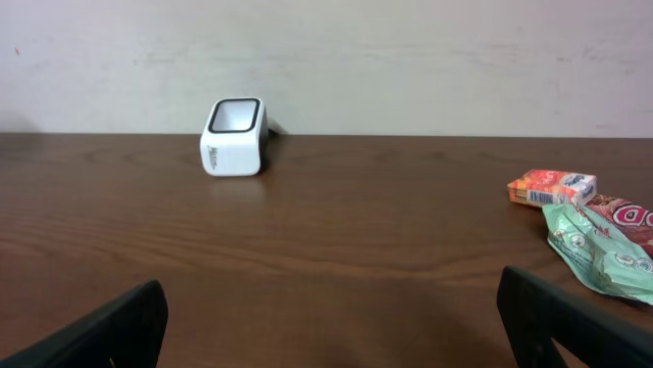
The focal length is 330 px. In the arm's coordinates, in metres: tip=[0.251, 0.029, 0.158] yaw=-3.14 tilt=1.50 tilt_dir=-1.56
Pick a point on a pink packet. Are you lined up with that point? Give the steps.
Pink packet: at (624, 217)
Going straight down, the gripper lands: below the picture
Gap right in the picture: about 0.294 m
Gap up in the picture: about 0.209 m
Picture right, in the arm's axes = (cos(yaw), sin(yaw)) = (cos(-3.14), sin(-3.14)) = (-1.000, -0.002)
Picture up, in the arm's axes = (-sin(yaw), cos(yaw)) = (0.002, -1.000)
Move = gap right * picture right + gap up * picture up = 0.294 * (-1.000, -0.002) + 0.209 * (0.002, -1.000) = (-0.294, -0.210) m
New position = tip + move = (0.251, 0.029) + (-0.294, -0.210) = (-0.043, -0.181) m
Distance to move = sqrt((-0.294)^2 + (-0.210)^2) = 0.361 m
Lined up (within 0.02 m)? 0.361 >= 0.02, so no
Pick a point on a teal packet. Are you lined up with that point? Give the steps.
Teal packet: at (597, 250)
Going straight down, the gripper lands: below the picture
Gap right in the picture: about 0.229 m
Gap up in the picture: about 0.157 m
Picture right, in the arm's axes = (cos(yaw), sin(yaw)) = (cos(-3.14), sin(-3.14)) = (-1.000, -0.002)
Picture up, in the arm's axes = (-sin(yaw), cos(yaw)) = (0.002, -1.000)
Move = gap right * picture right + gap up * picture up = 0.229 * (-1.000, -0.002) + 0.157 * (0.002, -1.000) = (-0.229, -0.157) m
New position = tip + move = (0.251, 0.029) + (-0.229, -0.157) = (0.022, -0.128) m
Distance to move = sqrt((-0.229)^2 + (-0.157)^2) = 0.278 m
Lined up (within 0.02 m)? 0.278 >= 0.02, so no
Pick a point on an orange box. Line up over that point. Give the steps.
Orange box: at (551, 188)
Going straight down, the gripper lands: below the picture
Gap right in the picture: about 0.247 m
Gap up in the picture: about 0.256 m
Picture right, in the arm's axes = (cos(yaw), sin(yaw)) = (cos(-3.14), sin(-3.14)) = (-1.000, -0.002)
Picture up, in the arm's axes = (-sin(yaw), cos(yaw)) = (0.002, -1.000)
Move = gap right * picture right + gap up * picture up = 0.247 * (-1.000, -0.002) + 0.256 * (0.002, -1.000) = (-0.246, -0.256) m
New position = tip + move = (0.251, 0.029) + (-0.246, -0.256) = (0.005, -0.227) m
Distance to move = sqrt((-0.246)^2 + (-0.256)^2) = 0.355 m
Already lined up (within 0.02 m)? 0.355 >= 0.02, so no
